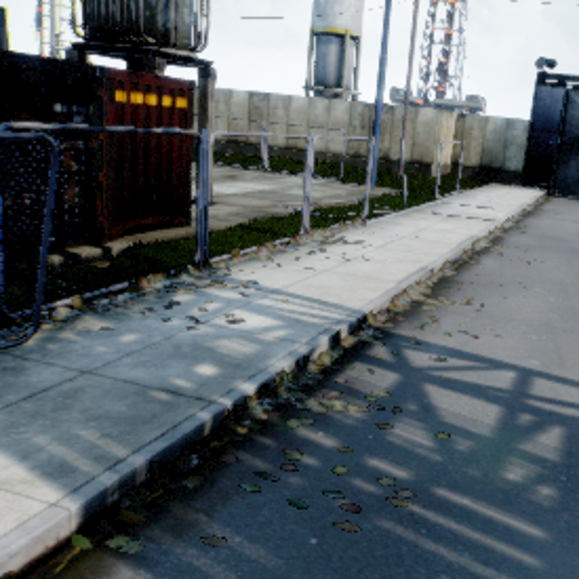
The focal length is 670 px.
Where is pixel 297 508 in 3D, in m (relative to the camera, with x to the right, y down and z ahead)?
(0.09, 1.57, 4.90)

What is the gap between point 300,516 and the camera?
4.80 metres

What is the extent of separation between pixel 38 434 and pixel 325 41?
53616 millimetres

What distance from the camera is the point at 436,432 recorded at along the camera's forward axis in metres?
6.16

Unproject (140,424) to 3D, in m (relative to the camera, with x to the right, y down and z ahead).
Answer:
(-1.15, 1.09, 5.71)

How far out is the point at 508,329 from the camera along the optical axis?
954 cm

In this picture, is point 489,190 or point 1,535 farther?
point 489,190

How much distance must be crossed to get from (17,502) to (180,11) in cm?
1423

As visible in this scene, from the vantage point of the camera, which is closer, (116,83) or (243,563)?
(243,563)

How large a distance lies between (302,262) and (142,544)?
8.12 m

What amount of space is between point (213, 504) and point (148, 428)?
99 centimetres

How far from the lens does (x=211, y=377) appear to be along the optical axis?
673 centimetres

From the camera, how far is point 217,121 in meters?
40.0

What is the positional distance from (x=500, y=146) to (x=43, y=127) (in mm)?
32561

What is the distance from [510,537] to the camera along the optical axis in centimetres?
457

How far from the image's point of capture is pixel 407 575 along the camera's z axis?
13.7 feet

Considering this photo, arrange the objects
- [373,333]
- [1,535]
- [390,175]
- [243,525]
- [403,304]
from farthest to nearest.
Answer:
[390,175]
[403,304]
[373,333]
[243,525]
[1,535]

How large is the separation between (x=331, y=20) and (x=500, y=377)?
51.1m

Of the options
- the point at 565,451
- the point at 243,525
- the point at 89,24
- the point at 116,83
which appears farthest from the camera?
the point at 89,24

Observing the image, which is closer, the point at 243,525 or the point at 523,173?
the point at 243,525

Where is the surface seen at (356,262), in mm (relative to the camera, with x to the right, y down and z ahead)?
(1330, -519, 12581)

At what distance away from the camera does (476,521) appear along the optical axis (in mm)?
4766

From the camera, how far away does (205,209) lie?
10685 mm
